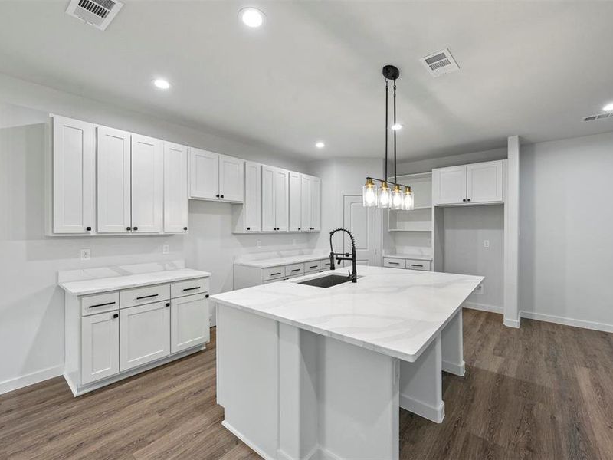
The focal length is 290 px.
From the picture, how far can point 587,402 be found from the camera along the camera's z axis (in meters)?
2.44

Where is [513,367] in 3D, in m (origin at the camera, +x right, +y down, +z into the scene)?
(2.06, 1.37, 3.00)

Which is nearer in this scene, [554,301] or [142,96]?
[142,96]

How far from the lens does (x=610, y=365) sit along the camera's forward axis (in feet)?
10.1

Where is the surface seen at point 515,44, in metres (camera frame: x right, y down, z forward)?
(1.43, -1.28, 2.07)

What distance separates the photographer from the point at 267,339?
173 centimetres

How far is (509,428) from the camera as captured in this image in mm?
2104

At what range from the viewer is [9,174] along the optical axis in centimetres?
238

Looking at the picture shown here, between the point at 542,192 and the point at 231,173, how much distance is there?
4.53 m

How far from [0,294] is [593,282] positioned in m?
6.73

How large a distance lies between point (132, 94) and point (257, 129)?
4.80 feet

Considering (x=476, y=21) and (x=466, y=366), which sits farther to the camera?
(x=466, y=366)

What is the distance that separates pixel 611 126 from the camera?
3.74m

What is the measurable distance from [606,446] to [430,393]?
106 centimetres

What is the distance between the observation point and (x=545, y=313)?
449 cm

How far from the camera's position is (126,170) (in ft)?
9.26

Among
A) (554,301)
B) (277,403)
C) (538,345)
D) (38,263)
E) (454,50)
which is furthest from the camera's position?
(554,301)

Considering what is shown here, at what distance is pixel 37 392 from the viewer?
2.35m

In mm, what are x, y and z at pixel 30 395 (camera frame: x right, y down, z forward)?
(-2272, 1362, 2295)

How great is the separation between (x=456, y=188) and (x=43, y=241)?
207 inches

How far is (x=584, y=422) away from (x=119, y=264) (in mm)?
4176

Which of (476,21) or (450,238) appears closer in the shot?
(476,21)

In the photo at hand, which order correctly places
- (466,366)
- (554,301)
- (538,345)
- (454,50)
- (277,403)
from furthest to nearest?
(554,301) > (538,345) > (466,366) > (454,50) > (277,403)
